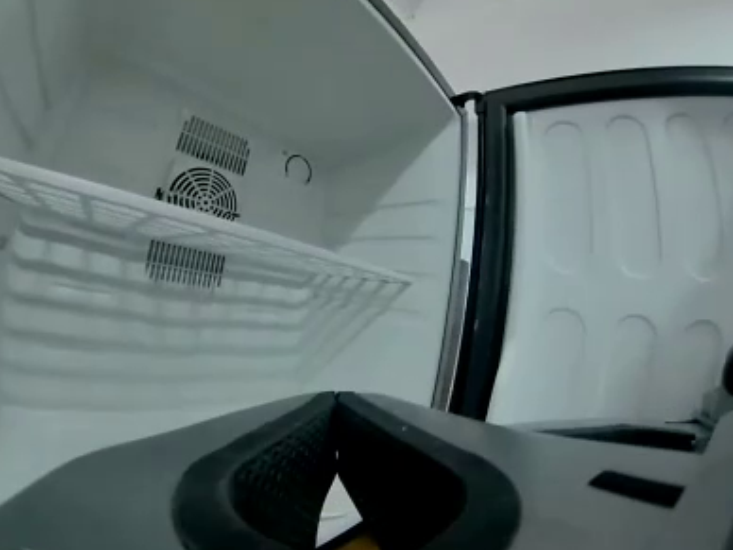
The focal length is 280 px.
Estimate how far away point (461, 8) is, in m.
2.219
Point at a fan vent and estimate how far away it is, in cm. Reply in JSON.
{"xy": [204, 138], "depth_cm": 35.2}
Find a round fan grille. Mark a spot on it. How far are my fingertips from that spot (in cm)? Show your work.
Where the fingertips would meet: at (354, 389), depth ~ 11.0 cm
Round fan grille: at (201, 189), depth ~ 35.0 cm
Forward = object depth - fingertip depth = 35.0 - 11.0 = 24.0 cm
Right of the fingertips ~ -18.4 cm
Down from the fingertips ~ -14.4 cm
Distance = sqrt(forward**2 + right**2 + down**2) = sqrt(24.0**2 + (-18.4)**2 + (-14.4)**2) = 33.5 cm
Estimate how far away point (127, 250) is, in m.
0.293
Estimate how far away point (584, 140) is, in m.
0.254
